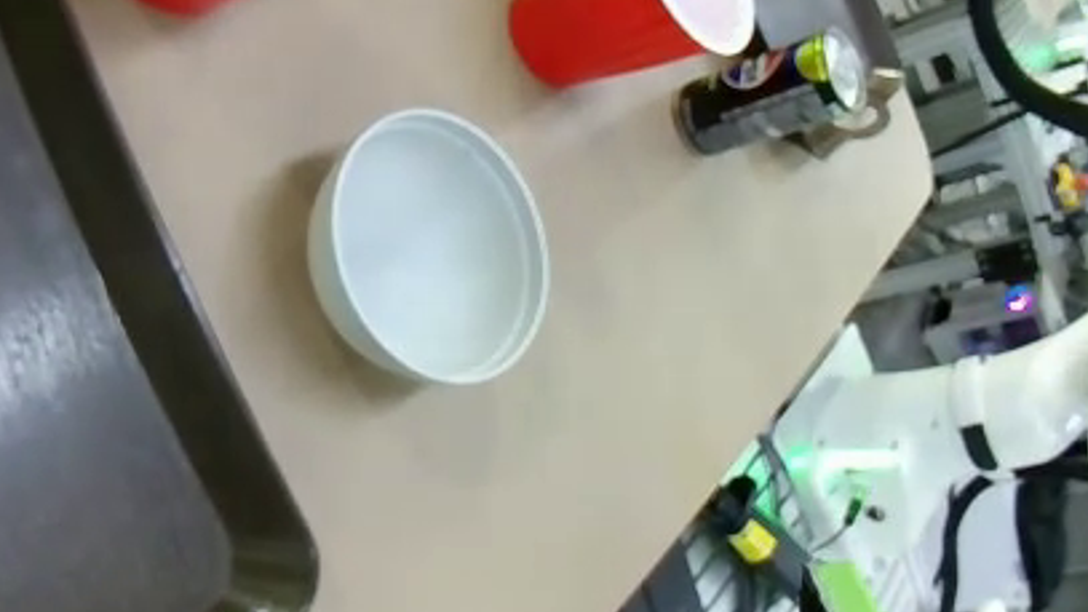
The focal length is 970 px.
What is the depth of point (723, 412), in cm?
58.0
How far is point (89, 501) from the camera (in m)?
0.326
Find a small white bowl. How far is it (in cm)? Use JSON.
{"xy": [429, 265], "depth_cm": 43.4}
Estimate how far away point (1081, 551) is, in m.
2.673
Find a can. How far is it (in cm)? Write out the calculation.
Pixel: (787, 92)
Edges: (757, 51), (782, 138)
Apparent size = sqrt((782 - 757)^2 + (138 - 51)^2) = 91 px
Real size ≈ 5.6 cm
Depth = focal length * real size / apparent size = 970 * 5.6 / 91 = 59.7 cm
